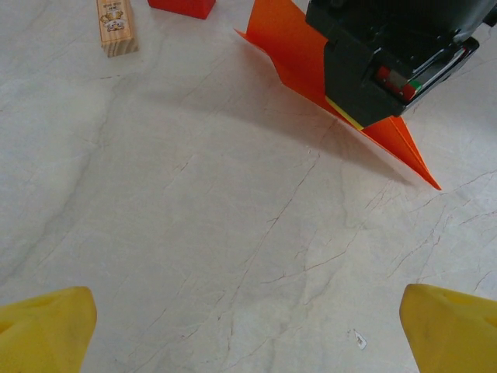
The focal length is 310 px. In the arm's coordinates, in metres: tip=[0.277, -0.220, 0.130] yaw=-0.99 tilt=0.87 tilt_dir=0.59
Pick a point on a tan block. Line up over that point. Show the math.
Tan block: pixel (116, 27)
Spot straight below the gripper: (248, 312)
Gap right in the picture ≈ -0.114 m
Gap up in the picture ≈ 0.233 m
Picture right, in the arm's axes = (cos(yaw), sin(yaw)) = (cos(-0.99), sin(-0.99)) = (0.549, -0.836)
Picture up, in the arm's axes = (-sin(yaw), cos(yaw)) = (0.836, 0.549)
Move = gap right · picture right + gap up · picture up = -0.114 · (0.549, -0.836) + 0.233 · (0.836, 0.549) = (0.132, 0.223) m
Target = tip + move = (0.277, -0.220) + (0.132, 0.223) = (0.409, 0.003) m
Distance to move = √(0.132² + 0.223²) = 0.259 m
Lined up before the move (within 0.02 m)? 0.259 ≥ 0.02, so no
